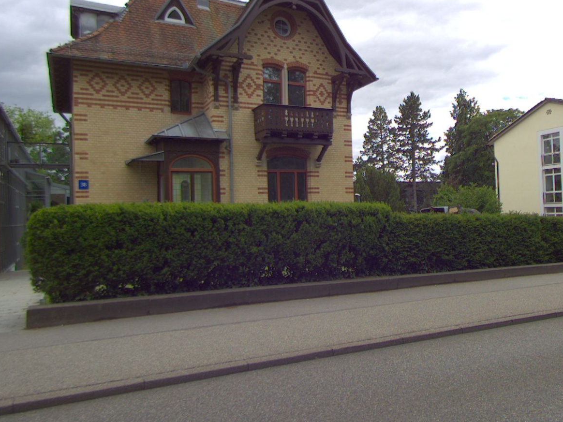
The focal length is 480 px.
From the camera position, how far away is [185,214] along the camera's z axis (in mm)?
8115

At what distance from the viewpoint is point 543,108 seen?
36.0 metres

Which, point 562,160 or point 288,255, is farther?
point 562,160

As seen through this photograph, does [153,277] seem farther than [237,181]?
No

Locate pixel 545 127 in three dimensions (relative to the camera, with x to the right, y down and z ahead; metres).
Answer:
(21.29, -6.45, 35.85)

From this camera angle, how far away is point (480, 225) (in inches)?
430

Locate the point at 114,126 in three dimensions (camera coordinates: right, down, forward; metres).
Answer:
(-5.74, -2.85, 17.47)

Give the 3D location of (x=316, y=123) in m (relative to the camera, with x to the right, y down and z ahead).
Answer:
(1.31, -3.19, 17.84)

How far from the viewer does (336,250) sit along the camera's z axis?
9.41 meters

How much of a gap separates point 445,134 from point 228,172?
65960 mm

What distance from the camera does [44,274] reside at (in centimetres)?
747

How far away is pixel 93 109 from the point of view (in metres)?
17.2

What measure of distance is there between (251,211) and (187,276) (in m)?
1.51

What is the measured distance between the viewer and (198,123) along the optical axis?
17298 millimetres

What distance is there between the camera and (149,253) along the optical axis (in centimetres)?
793

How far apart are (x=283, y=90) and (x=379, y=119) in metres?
49.9

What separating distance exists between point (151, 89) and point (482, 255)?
1288cm

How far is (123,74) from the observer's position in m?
17.6

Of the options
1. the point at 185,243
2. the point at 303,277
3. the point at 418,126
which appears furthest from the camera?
the point at 418,126

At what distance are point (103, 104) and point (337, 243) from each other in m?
11.5

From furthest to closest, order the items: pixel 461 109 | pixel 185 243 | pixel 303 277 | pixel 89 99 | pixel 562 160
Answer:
1. pixel 461 109
2. pixel 562 160
3. pixel 89 99
4. pixel 303 277
5. pixel 185 243

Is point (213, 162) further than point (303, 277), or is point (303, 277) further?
point (213, 162)

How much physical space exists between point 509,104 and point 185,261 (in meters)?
74.2
